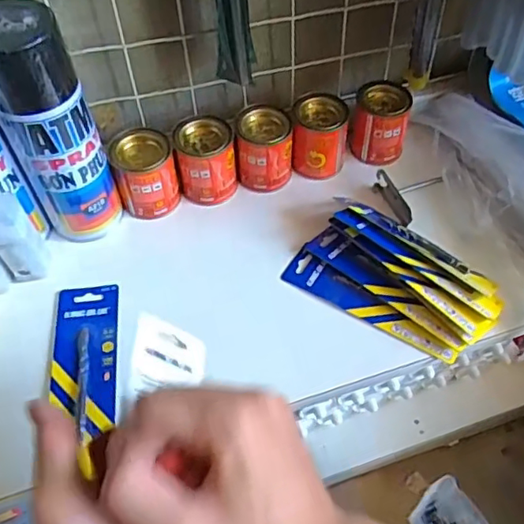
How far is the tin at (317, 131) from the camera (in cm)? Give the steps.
Edge pixels: (320, 92), (320, 180)
Physical span ≈ 8.7 cm
Apparent span = 180 − 92 = 88 px
Focal length ≈ 570 px
Distance = focal length × physical span ÷ apparent span = 570 × 8.7 ÷ 88 = 56.4 cm
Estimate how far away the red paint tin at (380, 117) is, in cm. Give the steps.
Edge pixels: (388, 80), (370, 165)
Physical span ≈ 8.8 cm
Apparent span = √((388 − 370)² + (165 − 80)²) = 87 px
Distance = focal length × physical span ÷ apparent span = 570 × 8.8 ÷ 87 = 57.7 cm
